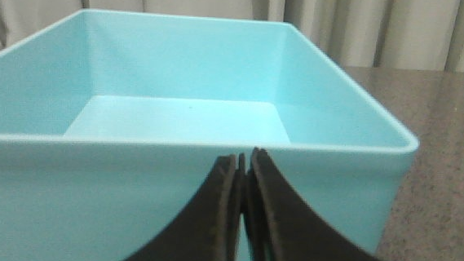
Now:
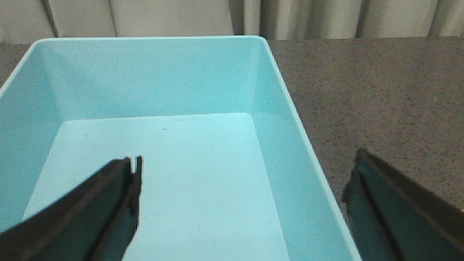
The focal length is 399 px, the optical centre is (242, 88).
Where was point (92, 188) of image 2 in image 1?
on the gripper
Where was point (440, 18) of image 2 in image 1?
[455, 55]
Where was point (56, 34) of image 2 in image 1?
hidden
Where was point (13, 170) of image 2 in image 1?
[50, 102]
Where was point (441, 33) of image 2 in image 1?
[457, 69]
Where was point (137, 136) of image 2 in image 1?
[164, 111]
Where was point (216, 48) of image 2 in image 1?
[246, 32]
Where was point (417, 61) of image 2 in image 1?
[436, 85]
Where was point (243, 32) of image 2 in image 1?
hidden
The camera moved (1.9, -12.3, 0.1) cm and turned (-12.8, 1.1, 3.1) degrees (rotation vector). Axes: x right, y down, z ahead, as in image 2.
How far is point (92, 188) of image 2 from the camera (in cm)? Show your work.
Match in image 1: it moves with the camera, so can't triangulate
Estimated depth ≈ 8.9 cm
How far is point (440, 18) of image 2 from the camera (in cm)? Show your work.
Match in image 1: (455, 55)
Lens distortion: small
Without the rotation = (455, 55) rotated by (12.8, -1.1, -3.1) degrees = (451, -49)
Parallax in y = -49 - 18 = -67 px
Pixels from centre = -49 - 88 = -137 px
Depth = (focal length × move down - pixels from centre × move ahead) / parallax = (399 × (-12.3) - (-137) × 0.1) / (-67) = (-4907.7 - (-13.7)) / (-67) = -4894 / (-67) = 73.0 cm
